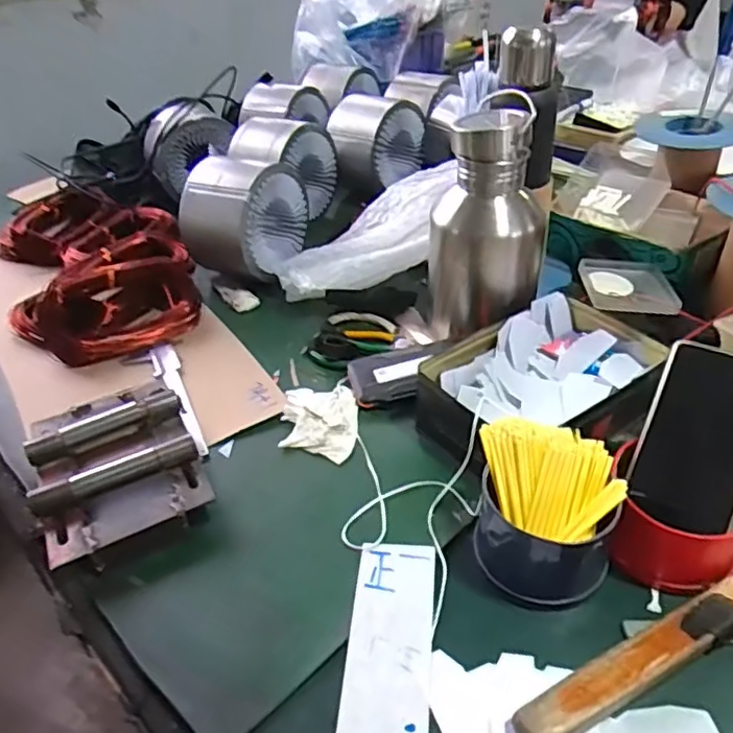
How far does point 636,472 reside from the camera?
490 millimetres

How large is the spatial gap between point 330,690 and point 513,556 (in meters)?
0.16

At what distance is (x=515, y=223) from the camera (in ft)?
2.18

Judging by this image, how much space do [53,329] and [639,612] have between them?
0.69 meters

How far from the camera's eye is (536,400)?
1.980 feet

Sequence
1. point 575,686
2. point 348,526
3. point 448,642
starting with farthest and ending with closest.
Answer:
point 348,526
point 448,642
point 575,686

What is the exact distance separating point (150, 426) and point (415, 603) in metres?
0.32

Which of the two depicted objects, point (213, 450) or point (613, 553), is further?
point (213, 450)

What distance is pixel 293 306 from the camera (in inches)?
32.80

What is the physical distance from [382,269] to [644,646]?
0.54 metres

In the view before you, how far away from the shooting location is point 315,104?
3.843ft

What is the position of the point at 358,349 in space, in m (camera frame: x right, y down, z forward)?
(-0.009, -0.020, 0.723)

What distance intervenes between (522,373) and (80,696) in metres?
1.06

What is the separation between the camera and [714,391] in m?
0.48

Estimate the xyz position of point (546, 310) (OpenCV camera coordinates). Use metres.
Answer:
(0.192, -0.060, 0.672)

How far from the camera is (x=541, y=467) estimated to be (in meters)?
0.47

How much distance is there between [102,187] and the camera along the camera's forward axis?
43.08 inches

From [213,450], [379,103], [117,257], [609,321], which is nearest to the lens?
[213,450]

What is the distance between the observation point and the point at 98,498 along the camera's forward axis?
0.54m

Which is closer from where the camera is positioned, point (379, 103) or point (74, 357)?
point (74, 357)

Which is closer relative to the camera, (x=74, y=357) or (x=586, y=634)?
(x=586, y=634)

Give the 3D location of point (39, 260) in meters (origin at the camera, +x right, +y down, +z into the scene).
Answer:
(-0.546, -0.177, 1.051)

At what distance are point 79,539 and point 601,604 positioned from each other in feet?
1.34
